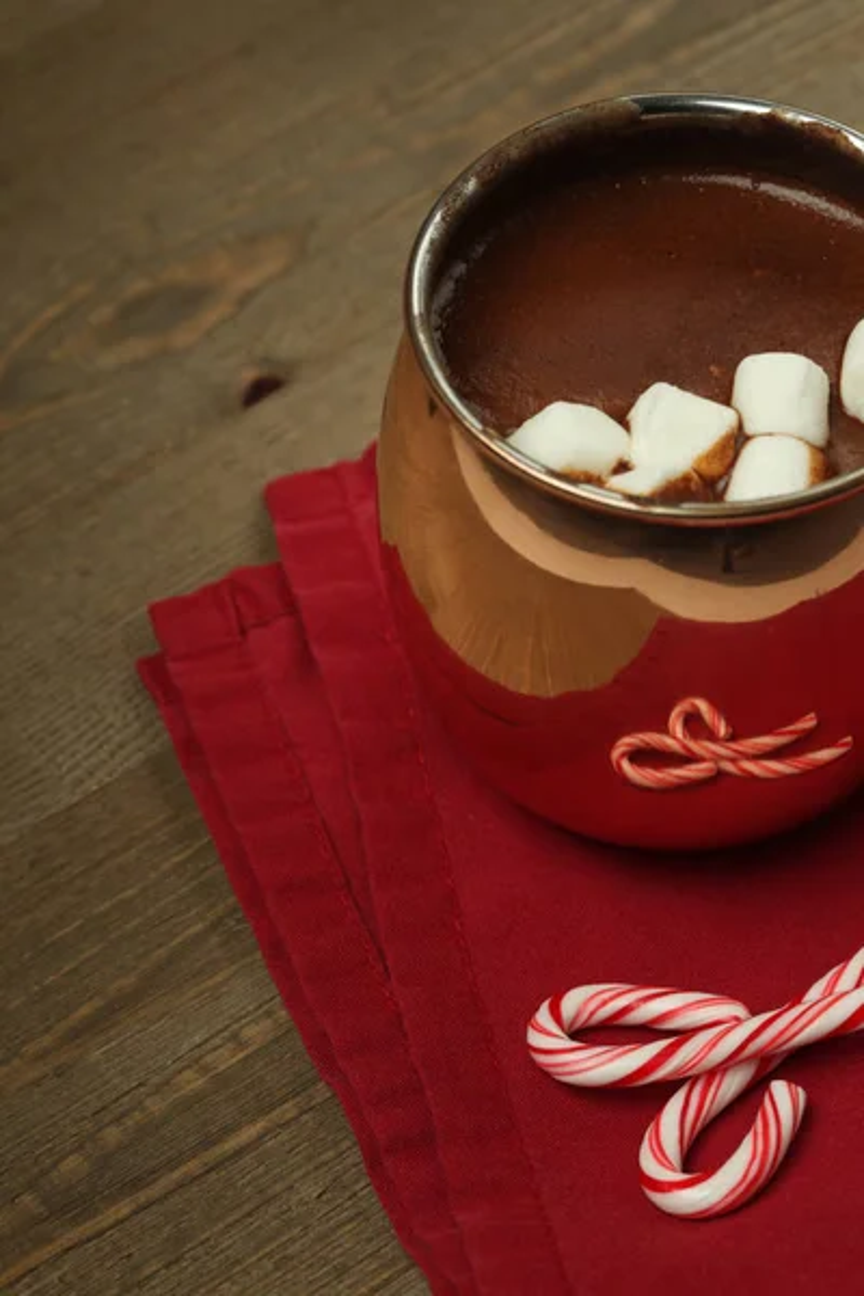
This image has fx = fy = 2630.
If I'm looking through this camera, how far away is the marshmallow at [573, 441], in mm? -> about 388 mm
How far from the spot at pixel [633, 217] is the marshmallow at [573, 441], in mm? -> about 54 mm
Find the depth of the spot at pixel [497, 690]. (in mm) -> about 402 mm
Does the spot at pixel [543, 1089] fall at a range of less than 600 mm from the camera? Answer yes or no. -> yes
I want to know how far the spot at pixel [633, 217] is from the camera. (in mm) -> about 424 mm
